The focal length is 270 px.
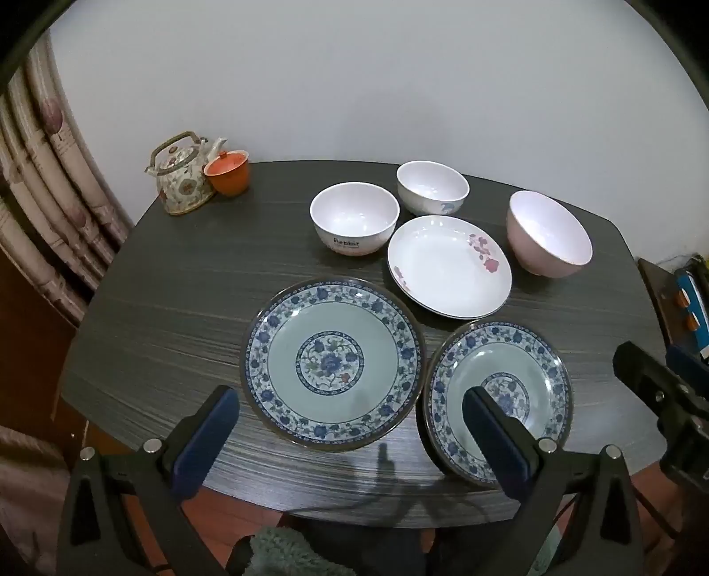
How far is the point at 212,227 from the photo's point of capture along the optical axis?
41.5 cm

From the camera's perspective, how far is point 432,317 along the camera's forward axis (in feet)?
1.043

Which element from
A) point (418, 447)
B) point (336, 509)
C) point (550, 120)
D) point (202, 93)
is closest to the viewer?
point (336, 509)

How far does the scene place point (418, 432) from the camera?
0.250 meters

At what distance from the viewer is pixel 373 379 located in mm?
275

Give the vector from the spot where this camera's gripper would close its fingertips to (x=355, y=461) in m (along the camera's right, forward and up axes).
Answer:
(0.004, 0.106, -0.118)

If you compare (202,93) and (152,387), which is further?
(202,93)

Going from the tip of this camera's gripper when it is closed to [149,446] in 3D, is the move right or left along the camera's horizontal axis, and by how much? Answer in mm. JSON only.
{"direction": "left", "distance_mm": 62}

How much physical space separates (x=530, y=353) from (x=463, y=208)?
0.272 m

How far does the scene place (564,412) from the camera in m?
0.228

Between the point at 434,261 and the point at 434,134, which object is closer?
the point at 434,261

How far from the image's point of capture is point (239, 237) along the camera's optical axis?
0.397 metres

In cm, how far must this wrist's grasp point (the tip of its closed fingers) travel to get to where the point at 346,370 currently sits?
15.4

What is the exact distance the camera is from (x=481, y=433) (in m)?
0.087

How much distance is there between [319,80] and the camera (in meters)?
0.364

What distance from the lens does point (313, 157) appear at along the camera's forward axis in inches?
20.04

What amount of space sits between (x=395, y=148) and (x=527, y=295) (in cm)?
36.5

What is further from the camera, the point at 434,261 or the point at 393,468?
the point at 434,261

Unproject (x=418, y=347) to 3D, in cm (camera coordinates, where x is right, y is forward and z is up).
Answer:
(6.9, 27.6, -4.4)

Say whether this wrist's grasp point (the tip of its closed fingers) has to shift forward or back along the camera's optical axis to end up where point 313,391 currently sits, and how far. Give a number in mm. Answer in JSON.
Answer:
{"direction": "forward", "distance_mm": 139}

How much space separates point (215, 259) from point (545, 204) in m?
0.528

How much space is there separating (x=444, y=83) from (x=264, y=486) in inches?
24.78

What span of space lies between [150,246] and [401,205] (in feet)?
1.512

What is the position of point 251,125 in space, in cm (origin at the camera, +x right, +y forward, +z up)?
(-20.4, 44.6, 37.0)

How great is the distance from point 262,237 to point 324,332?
0.193 m

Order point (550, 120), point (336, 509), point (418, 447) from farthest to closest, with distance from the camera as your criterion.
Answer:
point (550, 120), point (418, 447), point (336, 509)

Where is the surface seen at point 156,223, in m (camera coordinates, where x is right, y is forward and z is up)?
(-0.397, 0.436, 0.166)
